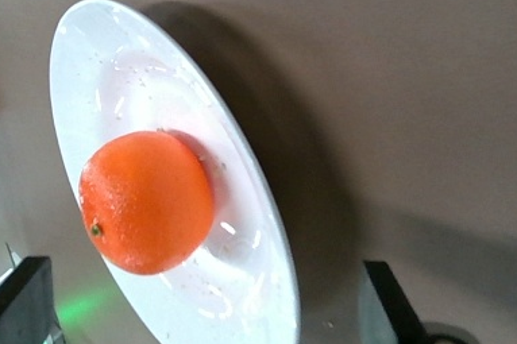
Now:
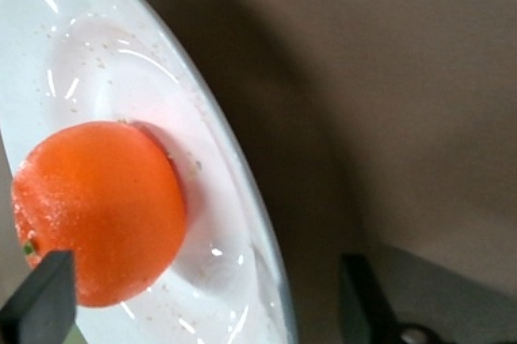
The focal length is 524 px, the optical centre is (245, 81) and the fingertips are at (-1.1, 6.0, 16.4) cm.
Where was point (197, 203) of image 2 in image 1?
[222, 194]
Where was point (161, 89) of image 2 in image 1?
[191, 105]
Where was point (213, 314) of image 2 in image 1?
[235, 281]
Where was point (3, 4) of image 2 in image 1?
[63, 38]
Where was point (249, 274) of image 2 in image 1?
[263, 249]
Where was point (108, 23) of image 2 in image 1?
[147, 55]
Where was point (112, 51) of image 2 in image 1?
[152, 74]
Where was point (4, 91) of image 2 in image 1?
[62, 104]
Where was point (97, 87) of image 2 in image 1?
[140, 101]
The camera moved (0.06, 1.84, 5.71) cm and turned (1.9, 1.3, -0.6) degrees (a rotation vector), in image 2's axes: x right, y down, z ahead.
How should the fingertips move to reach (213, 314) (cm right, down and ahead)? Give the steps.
In image 1: (235, 281)
Lens distortion: small
Without the rotation = (235, 281) rotated by (-1.9, -1.3, 0.6) degrees = (221, 301)
Shift in y = 301 − 314 = -13 px
Pixels from centre = 301 − 81 = 220 px
Depth = (focal length × move down − pixels from centre × move ahead) ÷ shift = (524 × 1.84 − 220 × 5.71) ÷ (-13) = (964.16 − 1256.2) ÷ (-13) = -292.04 ÷ (-13) = 22.5 cm
Right of the camera = (x − centre x) × depth ÷ focal length = (213 − 245) × 22.5 ÷ 524 = -1.4 cm
Down from the camera = (y − centre y) × depth ÷ focal length = (314 − 81) × 22.5 ÷ 524 = 10.0 cm
Offset = (right, down, depth) − fingertips = (-1.4, 10.0, 22.5) − (-1.1, 6.0, 16.4) = (-0.3, 4.0, 6.1) cm
Between the fingers? no
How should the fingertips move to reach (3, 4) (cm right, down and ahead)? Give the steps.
In image 1: (63, 38)
Lens distortion: small
Without the rotation = (63, 38) rotated by (-1.9, -1.3, 0.6) degrees = (50, 53)
Shift in y = 53 − 4 = 49 px
Pixels from centre = 53 − 81 = -28 px
Depth = (focal length × move down − pixels from centre × move ahead) ÷ shift = (524 × 1.84 − (-28) × 5.71) ÷ 49 = (964.16 − (-159.88)) ÷ 49 = 1124.04 ÷ 49 = 22.9 cm
Right of the camera = (x − centre x) × depth ÷ focal length = (3 − 245) × 22.9 ÷ 524 = -10.6 cm
Down from the camera = (y − centre y) × depth ÷ focal length = (4 − 81) × 22.9 ÷ 524 = -3.4 cm
Offset = (right, down, depth) − fingertips = (-10.6, -3.4, 22.9) − (-1.1, 6.0, 16.4) = (-9.5, -9.4, 6.5) cm
Between the fingers? no
